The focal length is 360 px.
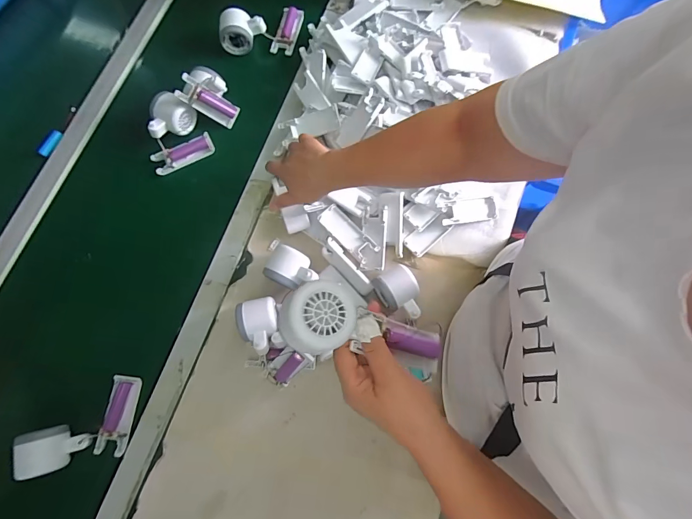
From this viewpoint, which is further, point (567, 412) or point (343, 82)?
point (343, 82)

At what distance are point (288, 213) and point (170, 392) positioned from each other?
0.317 m

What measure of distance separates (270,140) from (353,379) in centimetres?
45.0

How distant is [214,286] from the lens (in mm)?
573

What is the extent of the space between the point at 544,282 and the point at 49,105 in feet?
3.596

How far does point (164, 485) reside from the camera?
492 millimetres

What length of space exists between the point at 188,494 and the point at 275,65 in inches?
28.77

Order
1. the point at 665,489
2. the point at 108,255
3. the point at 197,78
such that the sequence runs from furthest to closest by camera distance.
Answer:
the point at 197,78 > the point at 108,255 > the point at 665,489

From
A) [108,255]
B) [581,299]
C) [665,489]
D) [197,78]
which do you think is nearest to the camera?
[665,489]

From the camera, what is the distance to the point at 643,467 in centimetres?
16.4

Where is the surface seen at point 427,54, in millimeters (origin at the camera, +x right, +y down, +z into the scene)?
(132, -332, 583)

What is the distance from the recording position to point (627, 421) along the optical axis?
17.1 cm

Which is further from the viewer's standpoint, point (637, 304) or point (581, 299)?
point (581, 299)

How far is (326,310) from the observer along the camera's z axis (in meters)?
0.290

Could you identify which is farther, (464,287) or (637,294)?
(464,287)

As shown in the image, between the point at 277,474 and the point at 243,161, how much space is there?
1.653ft

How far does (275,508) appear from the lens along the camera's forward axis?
0.494m

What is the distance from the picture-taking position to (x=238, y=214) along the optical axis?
1.974ft

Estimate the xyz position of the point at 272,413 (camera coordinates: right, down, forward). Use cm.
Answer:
(-10.8, 22.4, 52.7)

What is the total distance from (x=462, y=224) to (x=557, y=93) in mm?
351

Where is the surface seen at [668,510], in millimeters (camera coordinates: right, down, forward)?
(139, 108, 156)

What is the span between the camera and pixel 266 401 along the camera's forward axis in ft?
1.739

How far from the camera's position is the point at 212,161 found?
0.628 m
